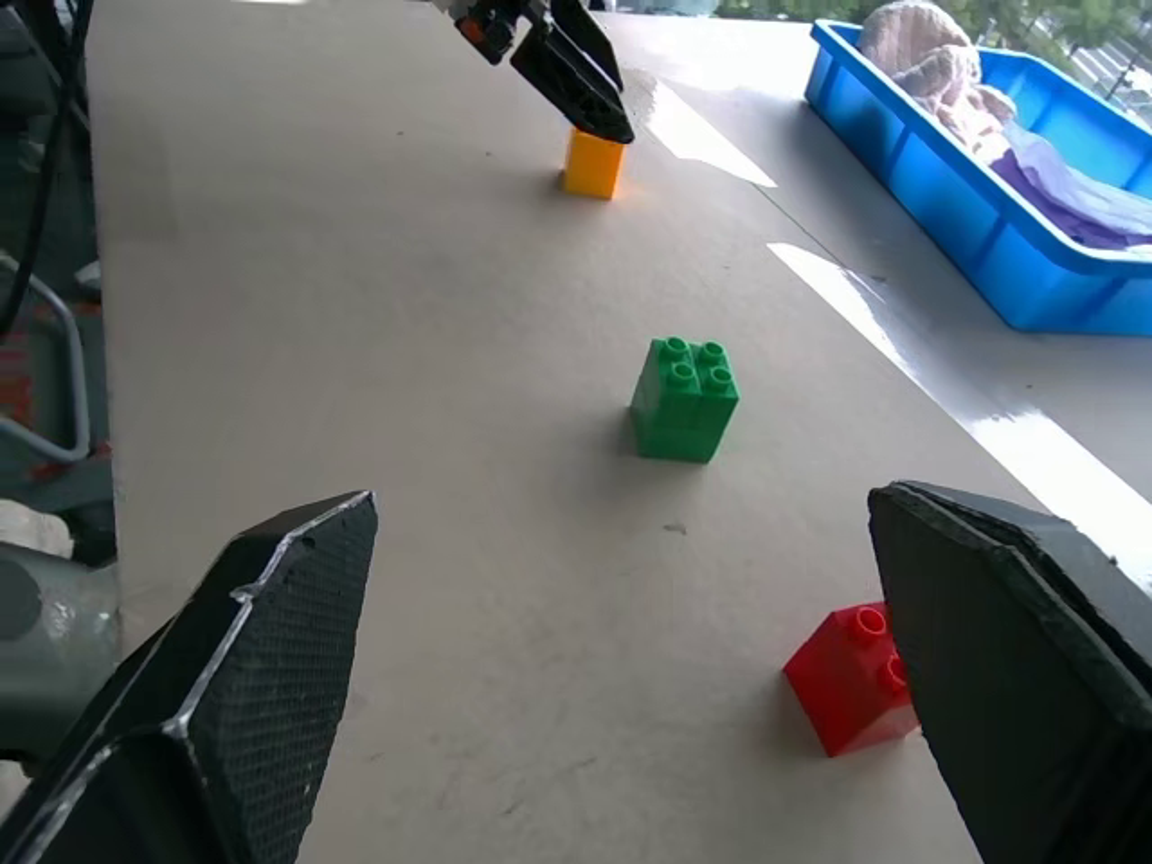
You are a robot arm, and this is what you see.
1. If this photo were rotated 90 degrees counterclockwise, would the yellow cube at pixel 594,162 be below or above the red cube at pixel 846,674?
below
2. A point one quarter of the way from the red cube at pixel 846,674 toward the yellow cube at pixel 594,162 lies on which side of the red cube at pixel 846,674, left or right?
left
3. If a banner gradually covered the image from the top down, which of the green cube at pixel 686,396 or the red cube at pixel 846,674 would be hidden first?
the green cube
